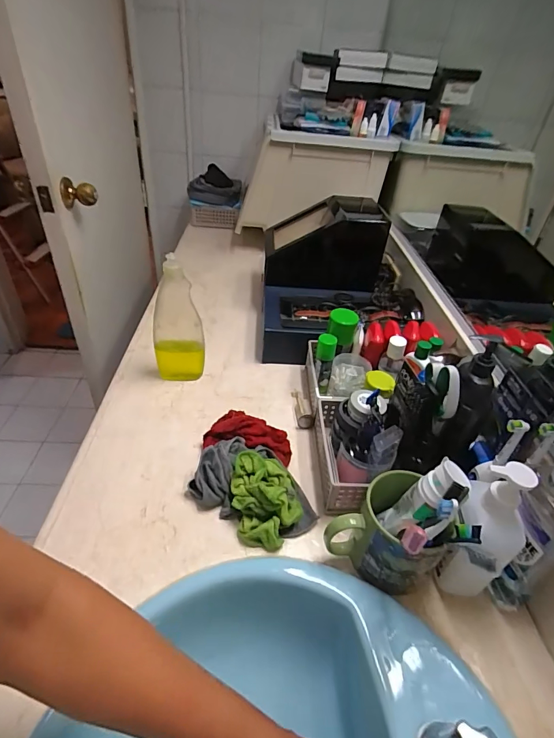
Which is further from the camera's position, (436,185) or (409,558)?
(436,185)

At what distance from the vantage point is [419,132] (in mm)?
1122

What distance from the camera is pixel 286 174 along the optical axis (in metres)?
1.20

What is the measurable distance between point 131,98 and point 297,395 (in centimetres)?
145.3

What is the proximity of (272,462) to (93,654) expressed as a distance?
0.31 m

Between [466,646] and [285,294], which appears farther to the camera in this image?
[285,294]

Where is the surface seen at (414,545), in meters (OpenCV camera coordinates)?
(0.123, 0.158, 0.350)

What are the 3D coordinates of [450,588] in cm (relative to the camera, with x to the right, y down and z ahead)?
(21.3, 26.9, 47.9)

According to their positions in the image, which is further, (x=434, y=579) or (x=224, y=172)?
(x=224, y=172)

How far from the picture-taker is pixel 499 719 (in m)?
0.37

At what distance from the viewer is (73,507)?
0.53 meters

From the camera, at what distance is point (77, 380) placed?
2023 millimetres

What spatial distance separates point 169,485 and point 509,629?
0.47 meters

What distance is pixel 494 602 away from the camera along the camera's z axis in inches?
19.28

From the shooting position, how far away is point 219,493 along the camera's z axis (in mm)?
540

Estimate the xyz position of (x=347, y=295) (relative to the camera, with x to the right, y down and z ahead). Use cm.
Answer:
(16.6, -17.3, 92.1)

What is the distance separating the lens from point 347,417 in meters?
0.59

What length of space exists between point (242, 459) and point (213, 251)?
89.1 centimetres

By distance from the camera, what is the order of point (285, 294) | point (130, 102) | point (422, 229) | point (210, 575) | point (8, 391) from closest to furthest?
point (210, 575)
point (285, 294)
point (422, 229)
point (130, 102)
point (8, 391)

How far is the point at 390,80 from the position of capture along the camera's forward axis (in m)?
1.35

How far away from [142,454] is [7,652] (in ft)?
1.21

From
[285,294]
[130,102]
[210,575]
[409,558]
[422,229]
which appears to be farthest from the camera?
[130,102]

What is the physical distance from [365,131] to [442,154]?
235 millimetres
